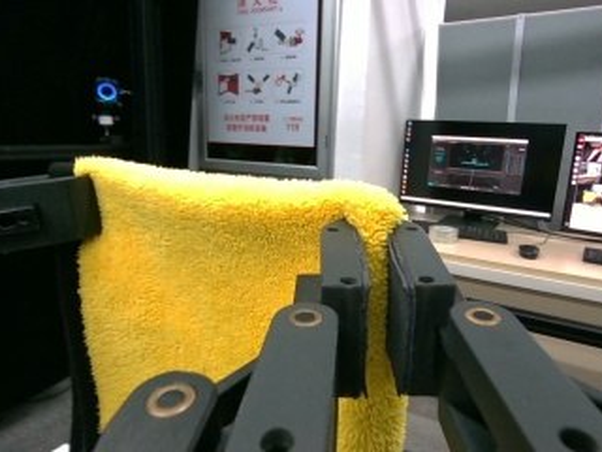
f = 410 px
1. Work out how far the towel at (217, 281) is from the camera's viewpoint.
0.142 metres.
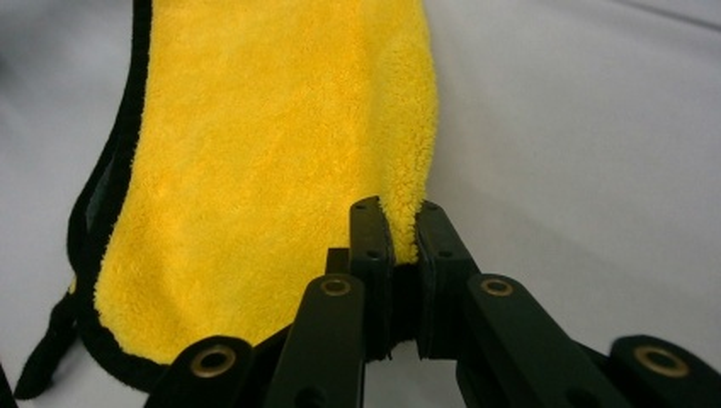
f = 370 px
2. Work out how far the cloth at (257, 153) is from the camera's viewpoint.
0.160 metres.
